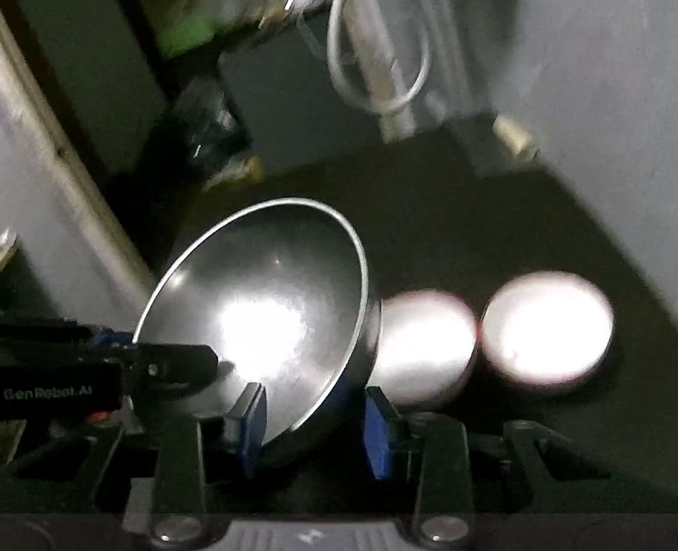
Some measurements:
<question>Find the distance between the surface at (397, 391) and the surface at (522, 502). Answer in a sentence.</question>
<answer>I get 20.1 cm.</answer>
<question>Which one's nearer, the surface at (537, 67) or the surface at (522, 502)? Answer in a sentence.</question>
<answer>Pretty sure it's the surface at (522, 502).</answer>
<question>Estimate the camera's range to the surface at (283, 128). Answer in a sentence.</question>
<answer>I'd estimate 119.6 cm.</answer>
<question>What's the camera's distance to the surface at (58, 138)? Tell me briefly.</question>
<answer>Approximately 85.7 cm.</answer>
